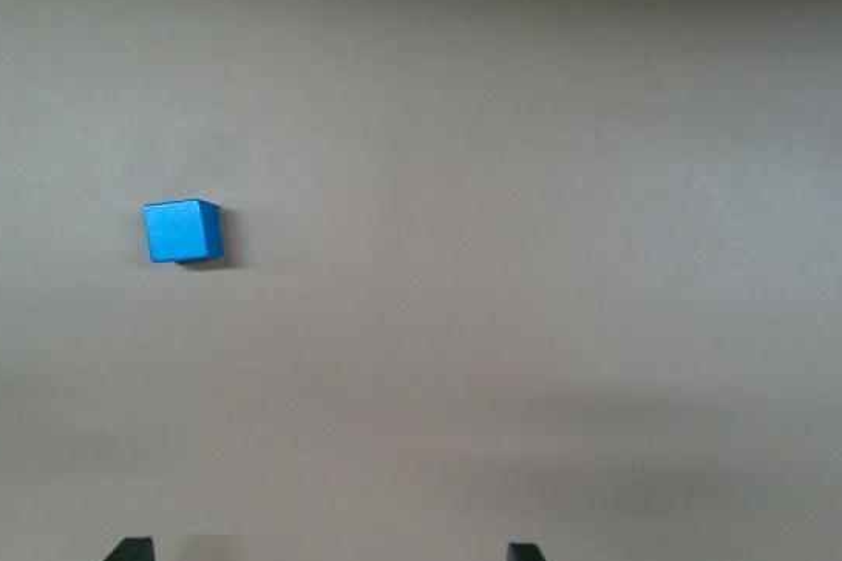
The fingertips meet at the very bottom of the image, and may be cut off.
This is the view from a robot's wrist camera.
Question: To get my fingers lined up with the blue cube, which way and how far do I move sideways? Use centimetres.
Answer: The off-center distance of the blue cube from the gripper centerline is 15.0 centimetres to the left.

Question: Tell me how far into the scene the blue cube sits, measured from the camera. Use centimetres.
Answer: From where the picture was taken, the blue cube is about 49.8 centimetres away.

Question: How far is the blue cube from the tool's pointing line, up or down, in the wrist camera image? Use centimetres.
Answer: Viewed through the wrist-mounted camera, the blue cube is displaced vertically from the gripper's boresight by 11.0 centimetres up.

